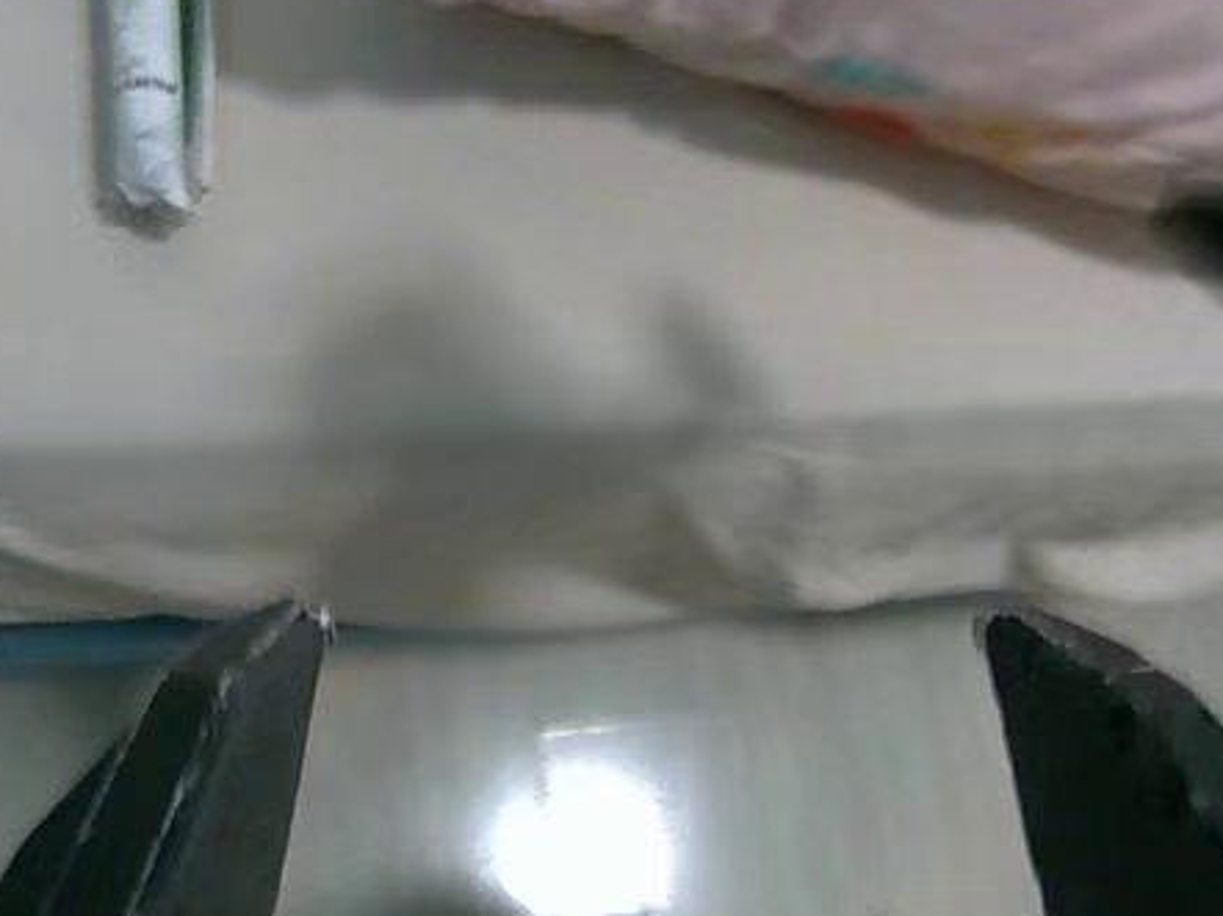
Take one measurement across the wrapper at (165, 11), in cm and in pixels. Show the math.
True size ≈ 3.6 cm
Edge pixels: (89, 11), (214, 11)
Size in the image = 214 − 89 = 125 px
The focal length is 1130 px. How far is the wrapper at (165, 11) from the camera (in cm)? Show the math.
Depth = focal length × true size / size in the image = 1130 × 3.6 / 125 = 32.5 cm
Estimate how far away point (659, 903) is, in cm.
74.5
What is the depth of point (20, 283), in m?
0.31
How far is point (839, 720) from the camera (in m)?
0.84
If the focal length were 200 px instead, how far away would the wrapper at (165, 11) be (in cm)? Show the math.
Depth = focal length × true size / size in the image = 200 × 3.6 / 125 = 5.8 cm
